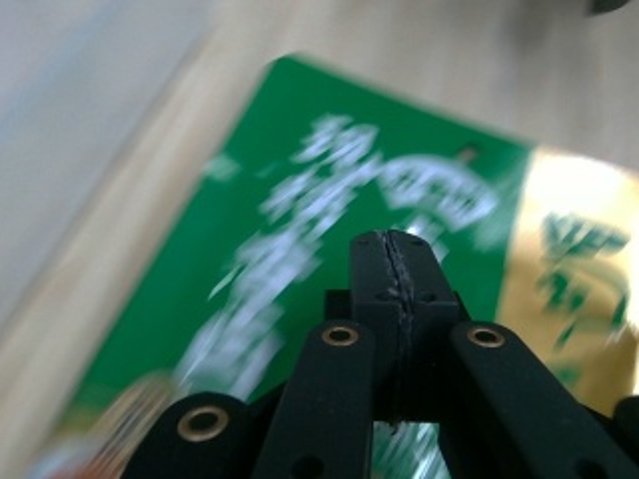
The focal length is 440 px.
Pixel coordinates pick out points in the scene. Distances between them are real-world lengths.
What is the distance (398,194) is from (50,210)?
108 millimetres

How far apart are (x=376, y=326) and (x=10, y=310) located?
0.110m

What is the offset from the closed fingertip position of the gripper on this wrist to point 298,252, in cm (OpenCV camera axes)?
(-2.3, -0.4, 2.3)

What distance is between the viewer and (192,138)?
0.529 feet

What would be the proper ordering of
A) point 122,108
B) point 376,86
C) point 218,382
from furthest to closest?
point 376,86, point 122,108, point 218,382

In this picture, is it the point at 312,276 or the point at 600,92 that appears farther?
the point at 600,92

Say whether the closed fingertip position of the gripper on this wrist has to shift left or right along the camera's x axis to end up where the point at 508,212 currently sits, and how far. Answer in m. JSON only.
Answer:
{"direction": "right", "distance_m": 0.048}

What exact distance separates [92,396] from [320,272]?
7.1 centimetres

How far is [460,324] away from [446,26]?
169 mm

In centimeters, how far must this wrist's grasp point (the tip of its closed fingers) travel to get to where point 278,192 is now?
5.0

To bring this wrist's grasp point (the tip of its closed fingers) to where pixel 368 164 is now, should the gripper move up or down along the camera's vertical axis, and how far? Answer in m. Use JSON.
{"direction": "up", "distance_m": 0.034}

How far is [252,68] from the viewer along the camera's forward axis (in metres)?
0.179

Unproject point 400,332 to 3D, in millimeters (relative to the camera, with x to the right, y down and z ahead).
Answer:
(14, 17, 76)

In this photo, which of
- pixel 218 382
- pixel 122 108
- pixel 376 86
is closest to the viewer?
pixel 218 382

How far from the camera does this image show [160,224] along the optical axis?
14.5cm

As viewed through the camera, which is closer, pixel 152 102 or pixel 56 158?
pixel 56 158

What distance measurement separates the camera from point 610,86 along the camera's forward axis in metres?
0.180

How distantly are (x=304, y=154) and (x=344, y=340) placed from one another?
0.305ft

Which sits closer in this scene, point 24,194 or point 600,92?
point 24,194

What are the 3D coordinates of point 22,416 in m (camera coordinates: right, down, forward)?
(-0.078, 0.047, 0.119)

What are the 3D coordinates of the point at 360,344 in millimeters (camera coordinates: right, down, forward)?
(7, 17, 69)

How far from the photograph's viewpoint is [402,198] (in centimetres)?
14.5

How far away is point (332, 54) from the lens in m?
0.184

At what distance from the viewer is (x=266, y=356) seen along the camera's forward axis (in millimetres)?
123

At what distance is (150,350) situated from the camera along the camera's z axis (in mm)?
125

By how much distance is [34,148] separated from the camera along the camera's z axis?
142mm

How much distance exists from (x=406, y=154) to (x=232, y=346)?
0.087 m
